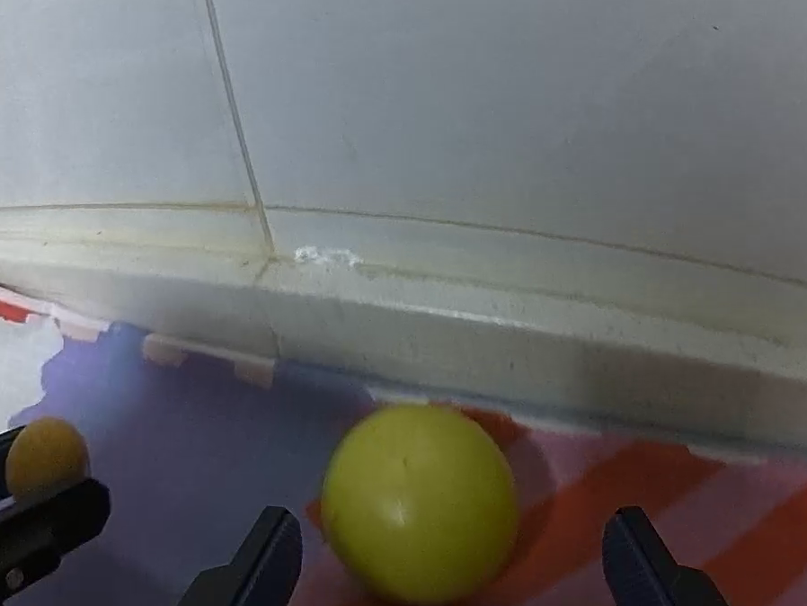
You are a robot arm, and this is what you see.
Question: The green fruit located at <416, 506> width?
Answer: 4.5 centimetres.

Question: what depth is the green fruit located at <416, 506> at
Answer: 11.3 centimetres.

